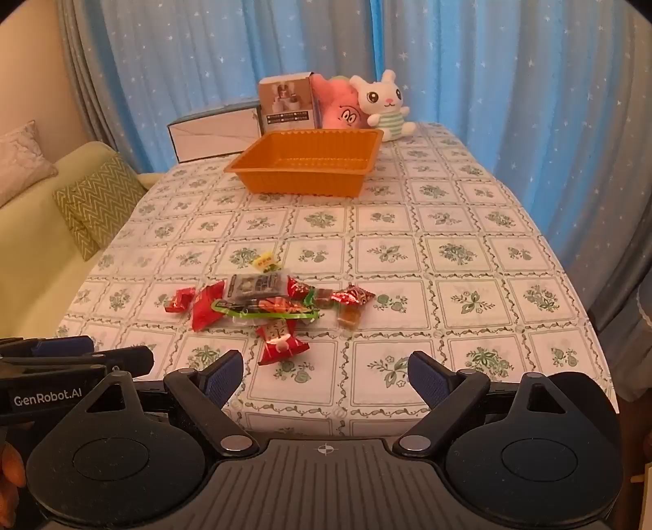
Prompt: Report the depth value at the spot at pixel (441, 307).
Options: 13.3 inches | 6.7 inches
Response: 13.3 inches

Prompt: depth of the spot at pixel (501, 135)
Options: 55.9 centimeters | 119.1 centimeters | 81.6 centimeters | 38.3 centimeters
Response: 81.6 centimeters

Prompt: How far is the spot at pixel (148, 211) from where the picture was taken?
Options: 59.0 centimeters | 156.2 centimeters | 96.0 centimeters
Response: 59.0 centimeters

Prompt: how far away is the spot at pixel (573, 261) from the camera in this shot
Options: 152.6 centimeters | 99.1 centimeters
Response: 99.1 centimeters

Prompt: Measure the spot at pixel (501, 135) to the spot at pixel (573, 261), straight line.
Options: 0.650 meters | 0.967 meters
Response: 0.650 meters

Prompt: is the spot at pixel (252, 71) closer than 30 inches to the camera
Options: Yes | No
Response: No

